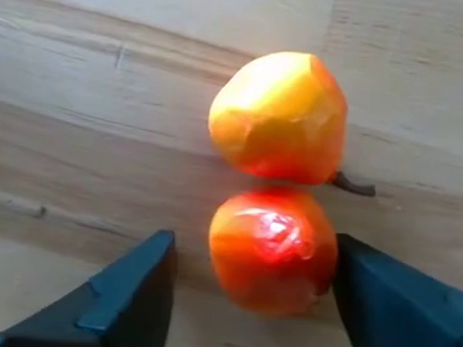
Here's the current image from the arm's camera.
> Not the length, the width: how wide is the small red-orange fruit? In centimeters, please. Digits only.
2.7
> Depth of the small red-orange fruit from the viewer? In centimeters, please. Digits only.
7.9
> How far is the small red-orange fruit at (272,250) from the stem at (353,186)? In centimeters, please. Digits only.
4.0
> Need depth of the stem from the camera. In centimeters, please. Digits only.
10.7
